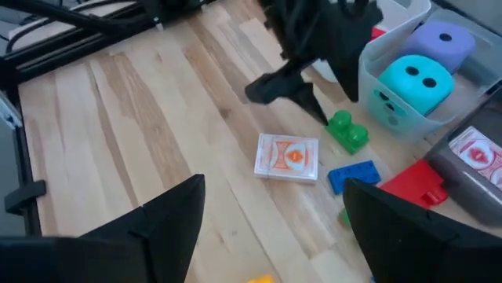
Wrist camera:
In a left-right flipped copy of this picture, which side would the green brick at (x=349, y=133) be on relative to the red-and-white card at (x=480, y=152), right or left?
Right.
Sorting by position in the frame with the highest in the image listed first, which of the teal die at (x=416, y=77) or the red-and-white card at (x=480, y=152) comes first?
The teal die.
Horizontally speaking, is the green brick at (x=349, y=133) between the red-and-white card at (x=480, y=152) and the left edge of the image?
Yes.
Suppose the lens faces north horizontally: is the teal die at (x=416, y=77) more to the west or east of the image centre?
East.
